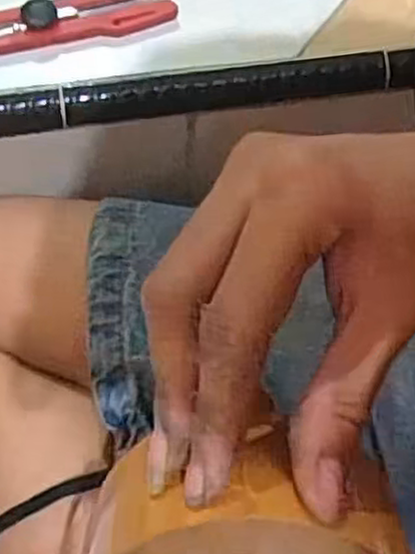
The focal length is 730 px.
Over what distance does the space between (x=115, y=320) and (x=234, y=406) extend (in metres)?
0.184

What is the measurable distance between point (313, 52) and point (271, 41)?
0.027 meters

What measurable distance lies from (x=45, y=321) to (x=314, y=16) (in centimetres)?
25.5

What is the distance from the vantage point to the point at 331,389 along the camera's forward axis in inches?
8.28

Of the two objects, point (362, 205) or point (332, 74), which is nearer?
point (362, 205)

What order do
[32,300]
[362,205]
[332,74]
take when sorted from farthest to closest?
1. [332,74]
2. [32,300]
3. [362,205]

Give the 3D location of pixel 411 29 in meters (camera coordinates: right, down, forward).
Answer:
(0.129, -0.156, 0.450)

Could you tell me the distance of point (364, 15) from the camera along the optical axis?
453 millimetres

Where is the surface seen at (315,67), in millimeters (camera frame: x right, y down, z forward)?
(66, -128, 435)

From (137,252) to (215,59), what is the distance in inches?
5.11

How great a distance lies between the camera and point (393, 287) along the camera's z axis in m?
0.218

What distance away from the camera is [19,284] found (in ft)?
1.284

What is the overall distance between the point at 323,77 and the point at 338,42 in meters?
0.025

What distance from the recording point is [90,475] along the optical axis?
0.366m

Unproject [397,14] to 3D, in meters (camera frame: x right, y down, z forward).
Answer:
(0.122, -0.168, 0.456)

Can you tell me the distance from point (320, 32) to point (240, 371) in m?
0.312

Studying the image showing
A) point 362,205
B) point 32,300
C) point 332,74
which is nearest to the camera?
point 362,205

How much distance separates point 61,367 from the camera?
400 mm

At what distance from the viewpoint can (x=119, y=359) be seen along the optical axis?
1.217ft

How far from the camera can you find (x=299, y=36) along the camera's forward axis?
44.5cm

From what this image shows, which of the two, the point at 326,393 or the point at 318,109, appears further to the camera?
the point at 318,109

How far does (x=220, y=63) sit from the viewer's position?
42.9 cm
